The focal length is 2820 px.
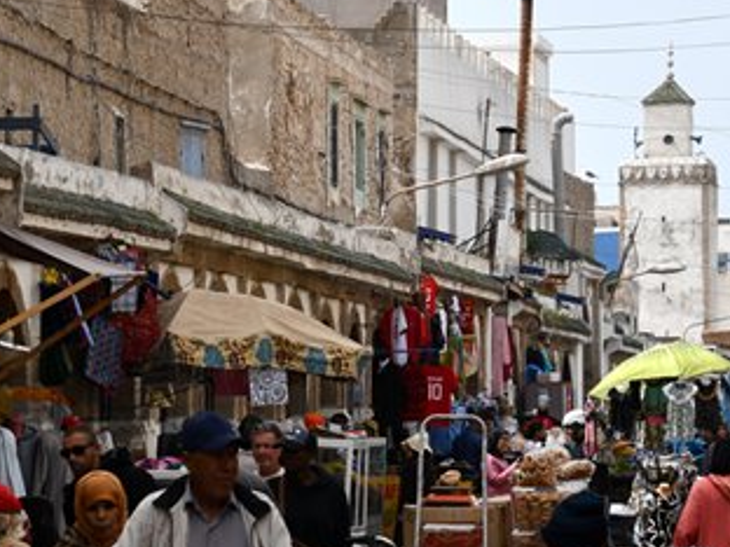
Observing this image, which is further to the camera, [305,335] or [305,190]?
[305,190]

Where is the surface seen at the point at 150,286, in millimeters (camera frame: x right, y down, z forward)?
(-1715, 103, 22573)

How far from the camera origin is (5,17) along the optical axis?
27304 mm

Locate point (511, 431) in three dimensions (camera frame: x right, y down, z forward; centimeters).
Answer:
(162, 175, 3136)

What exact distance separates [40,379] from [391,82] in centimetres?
2720

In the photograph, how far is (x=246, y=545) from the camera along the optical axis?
26.7ft

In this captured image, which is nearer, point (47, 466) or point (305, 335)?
point (47, 466)

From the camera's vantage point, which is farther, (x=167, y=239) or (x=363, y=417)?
(x=363, y=417)

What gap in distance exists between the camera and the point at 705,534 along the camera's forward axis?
14.8 m

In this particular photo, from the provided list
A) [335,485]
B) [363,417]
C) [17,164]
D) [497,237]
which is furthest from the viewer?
[497,237]

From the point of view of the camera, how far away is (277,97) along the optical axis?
40.2 m

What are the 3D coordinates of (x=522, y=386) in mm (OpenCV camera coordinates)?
(2758, 1982, 49347)

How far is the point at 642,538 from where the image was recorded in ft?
79.4

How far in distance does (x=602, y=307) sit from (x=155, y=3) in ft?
108

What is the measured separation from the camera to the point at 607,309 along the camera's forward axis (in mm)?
69740

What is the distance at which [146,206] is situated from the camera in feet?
85.7

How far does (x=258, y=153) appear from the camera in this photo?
4013 centimetres

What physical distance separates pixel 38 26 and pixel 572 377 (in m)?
33.3

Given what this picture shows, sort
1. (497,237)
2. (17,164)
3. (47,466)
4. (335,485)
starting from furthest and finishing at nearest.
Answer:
(497,237) → (17,164) → (47,466) → (335,485)

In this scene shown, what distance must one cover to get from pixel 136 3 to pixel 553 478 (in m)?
16.3

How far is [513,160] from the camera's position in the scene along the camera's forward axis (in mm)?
39442

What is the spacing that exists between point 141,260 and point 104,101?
23.5 ft

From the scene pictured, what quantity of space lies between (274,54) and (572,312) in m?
21.5
